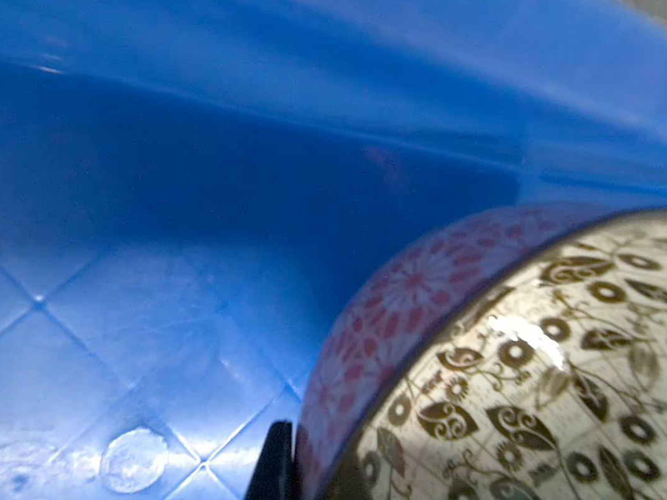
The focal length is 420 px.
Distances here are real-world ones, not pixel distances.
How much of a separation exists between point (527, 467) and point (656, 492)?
32 millimetres

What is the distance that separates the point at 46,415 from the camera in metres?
0.12

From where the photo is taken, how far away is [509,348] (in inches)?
5.36

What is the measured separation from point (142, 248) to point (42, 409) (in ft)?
0.16

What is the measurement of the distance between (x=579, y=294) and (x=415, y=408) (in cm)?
5.6

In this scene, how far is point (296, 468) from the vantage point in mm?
82

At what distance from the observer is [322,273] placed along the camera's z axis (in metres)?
0.14

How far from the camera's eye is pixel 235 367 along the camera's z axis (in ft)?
0.46

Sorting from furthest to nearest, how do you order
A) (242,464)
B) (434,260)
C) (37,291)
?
(242,464) → (37,291) → (434,260)

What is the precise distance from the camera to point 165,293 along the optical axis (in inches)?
4.81

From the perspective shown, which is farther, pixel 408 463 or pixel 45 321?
pixel 408 463

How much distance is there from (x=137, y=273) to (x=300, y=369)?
0.07 metres

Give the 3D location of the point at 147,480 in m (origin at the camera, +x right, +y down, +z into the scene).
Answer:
(-0.059, 0.067, 0.136)

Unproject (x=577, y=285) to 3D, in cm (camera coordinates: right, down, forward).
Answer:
(6.5, 0.8, 11.9)

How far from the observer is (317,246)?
0.14m

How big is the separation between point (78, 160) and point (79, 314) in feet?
0.13

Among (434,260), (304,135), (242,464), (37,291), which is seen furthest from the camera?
(242,464)

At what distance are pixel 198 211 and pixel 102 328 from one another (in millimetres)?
40

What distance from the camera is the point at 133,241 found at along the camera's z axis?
114 mm

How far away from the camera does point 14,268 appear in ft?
0.34

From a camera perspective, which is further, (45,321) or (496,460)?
(496,460)

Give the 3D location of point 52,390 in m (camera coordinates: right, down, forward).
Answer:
(-0.078, 0.036, 0.115)

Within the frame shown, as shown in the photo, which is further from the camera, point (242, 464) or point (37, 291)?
point (242, 464)
